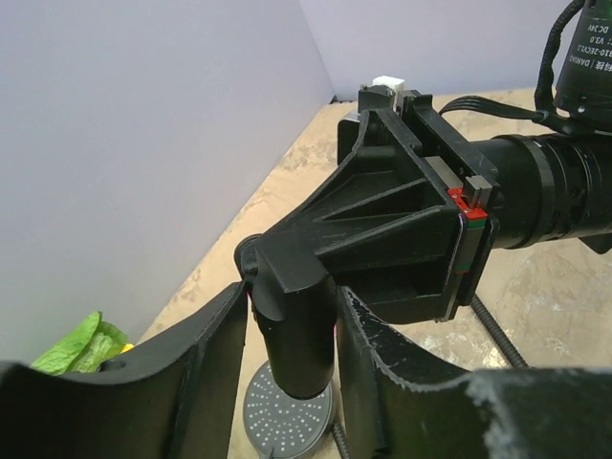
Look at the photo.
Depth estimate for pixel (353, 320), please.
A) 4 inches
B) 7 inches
A) 4 inches

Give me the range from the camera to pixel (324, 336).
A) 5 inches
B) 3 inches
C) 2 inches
A) 5 inches

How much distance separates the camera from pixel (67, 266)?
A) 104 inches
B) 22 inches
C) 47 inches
B) 22 inches

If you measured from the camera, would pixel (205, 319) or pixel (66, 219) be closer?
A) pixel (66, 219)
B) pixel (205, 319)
B) pixel (205, 319)

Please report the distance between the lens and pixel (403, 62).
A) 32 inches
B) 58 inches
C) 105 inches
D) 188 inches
A) 32 inches

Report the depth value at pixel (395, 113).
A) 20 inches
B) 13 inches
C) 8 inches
C) 8 inches

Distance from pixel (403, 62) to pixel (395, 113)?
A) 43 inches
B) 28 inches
B) 28 inches

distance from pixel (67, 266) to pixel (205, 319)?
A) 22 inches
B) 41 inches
A) 22 inches

